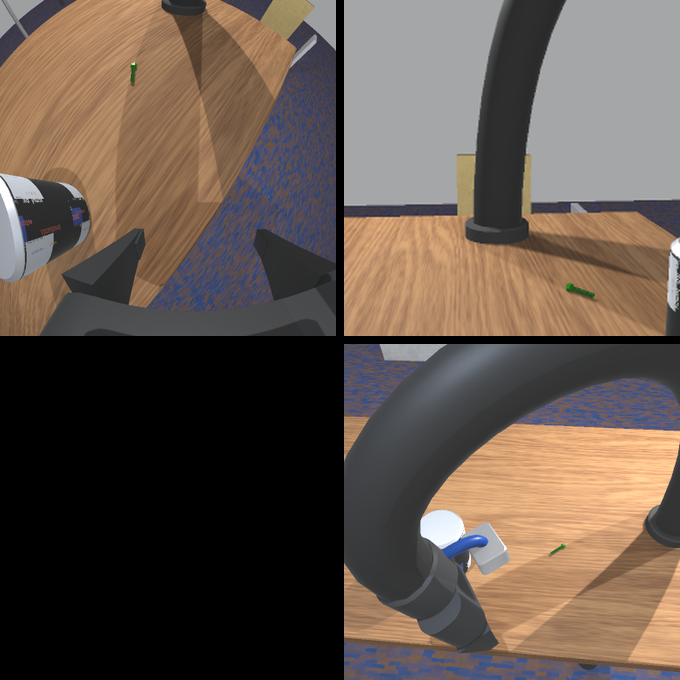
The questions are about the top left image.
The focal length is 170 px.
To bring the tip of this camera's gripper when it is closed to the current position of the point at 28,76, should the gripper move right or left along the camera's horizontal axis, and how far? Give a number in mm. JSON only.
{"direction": "left", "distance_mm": 275}

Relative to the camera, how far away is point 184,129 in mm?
184

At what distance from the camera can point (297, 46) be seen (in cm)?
145.3

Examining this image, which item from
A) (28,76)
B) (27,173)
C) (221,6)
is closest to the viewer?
(27,173)

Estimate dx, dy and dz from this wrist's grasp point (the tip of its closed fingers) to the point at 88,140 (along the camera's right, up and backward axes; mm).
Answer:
(-115, 80, -77)

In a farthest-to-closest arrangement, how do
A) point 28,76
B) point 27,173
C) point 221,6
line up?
point 221,6 → point 28,76 → point 27,173

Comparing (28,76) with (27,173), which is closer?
(27,173)

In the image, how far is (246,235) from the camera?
1072 millimetres

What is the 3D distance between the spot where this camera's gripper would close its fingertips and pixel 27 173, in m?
0.229

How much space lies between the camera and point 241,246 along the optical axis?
1058 millimetres

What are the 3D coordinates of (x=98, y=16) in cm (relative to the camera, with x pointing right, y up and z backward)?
(-15.5, 30.3, -21.6)

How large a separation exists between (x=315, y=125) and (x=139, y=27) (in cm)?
194.4

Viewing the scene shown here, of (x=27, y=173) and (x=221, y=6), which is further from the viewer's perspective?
(x=221, y=6)

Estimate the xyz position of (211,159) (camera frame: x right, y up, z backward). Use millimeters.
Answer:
(48, 9, -180)

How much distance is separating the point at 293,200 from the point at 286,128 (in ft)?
2.149

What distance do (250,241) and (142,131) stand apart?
1248 mm

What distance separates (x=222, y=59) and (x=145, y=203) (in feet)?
0.748

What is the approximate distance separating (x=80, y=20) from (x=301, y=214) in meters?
1.789

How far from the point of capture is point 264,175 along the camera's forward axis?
3.748ft

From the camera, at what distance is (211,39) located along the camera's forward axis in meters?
0.210

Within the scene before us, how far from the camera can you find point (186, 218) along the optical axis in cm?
17.0

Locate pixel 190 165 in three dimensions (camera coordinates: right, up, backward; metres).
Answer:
(0.025, 0.003, -0.179)

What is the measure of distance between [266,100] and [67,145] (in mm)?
274

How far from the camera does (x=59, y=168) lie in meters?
0.173

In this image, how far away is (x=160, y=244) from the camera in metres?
0.165

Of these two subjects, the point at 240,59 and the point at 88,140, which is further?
the point at 240,59
